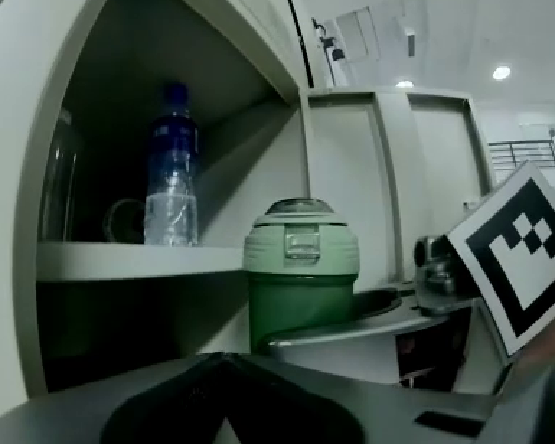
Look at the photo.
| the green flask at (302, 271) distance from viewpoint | 12.6 centimeters. |
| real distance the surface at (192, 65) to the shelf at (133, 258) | 25.9 centimeters. |
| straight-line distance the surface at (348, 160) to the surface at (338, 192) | 4.3 centimeters. |
